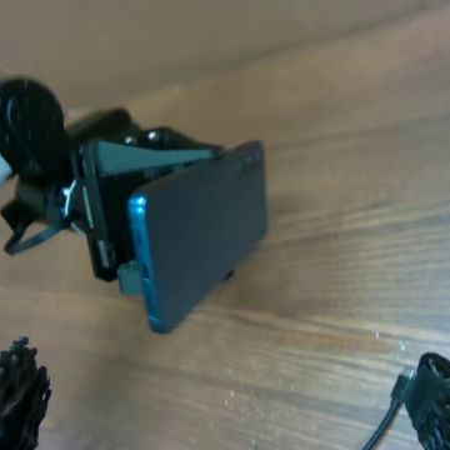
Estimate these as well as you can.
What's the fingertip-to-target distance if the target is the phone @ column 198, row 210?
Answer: roughly 14.7 centimeters
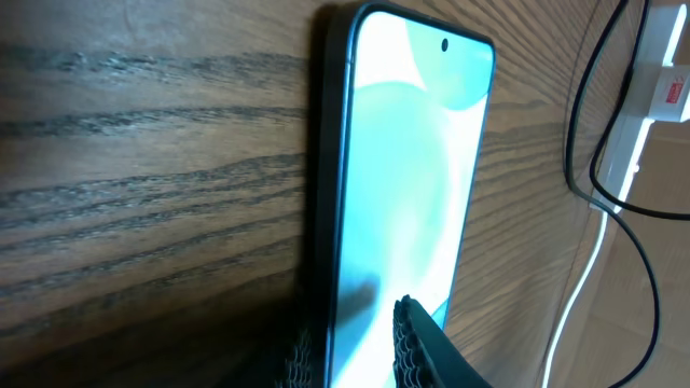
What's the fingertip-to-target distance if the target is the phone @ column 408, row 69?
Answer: roughly 6.7 centimeters
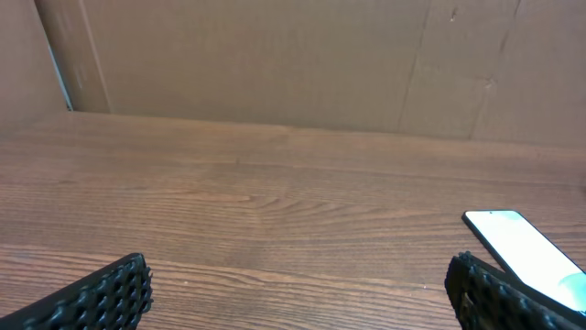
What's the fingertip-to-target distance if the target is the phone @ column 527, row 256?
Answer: roughly 34.3 centimeters
